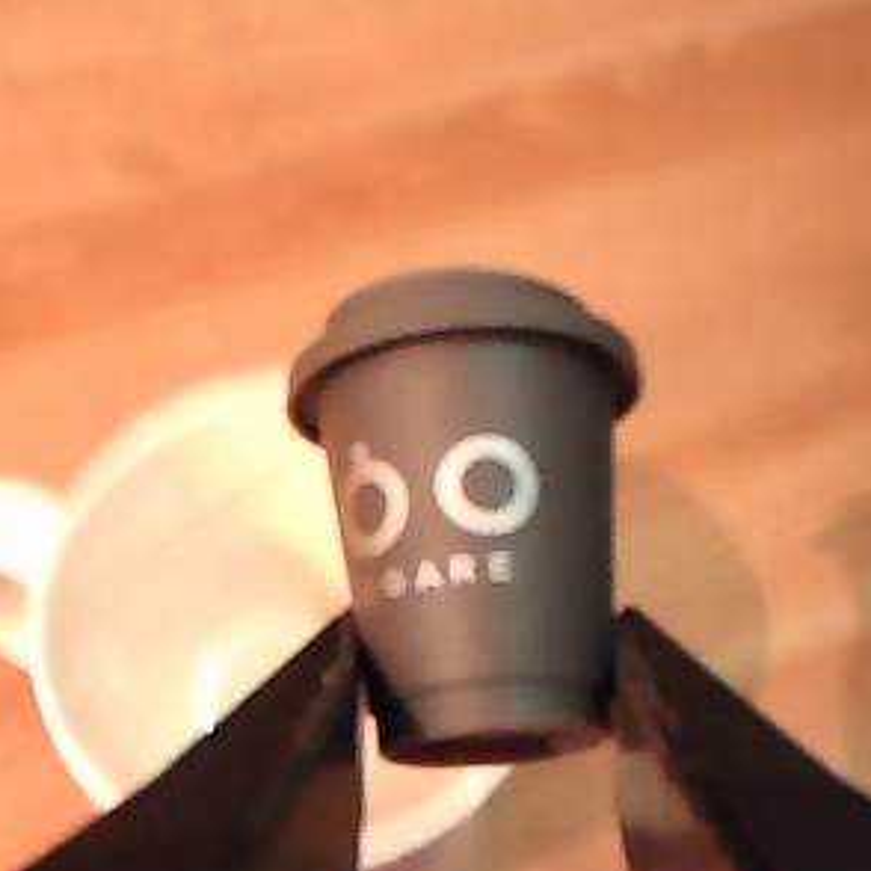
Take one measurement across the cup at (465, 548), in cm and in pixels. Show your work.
True size: about 4.5 cm
Opposite edges: (465, 271), (465, 762)
Size in pixels = 762 - 271 = 491 px
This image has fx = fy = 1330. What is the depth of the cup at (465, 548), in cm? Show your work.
Distance = focal length * true size / size in pixels = 1330 * 4.5 / 491 = 12.2 cm
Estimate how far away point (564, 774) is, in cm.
27.6
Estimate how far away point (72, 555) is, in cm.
21.4
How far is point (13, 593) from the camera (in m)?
0.236
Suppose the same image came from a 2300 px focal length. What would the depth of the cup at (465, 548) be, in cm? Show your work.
Distance = focal length * true size / size in pixels = 2300 * 4.5 / 491 = 21.1 cm
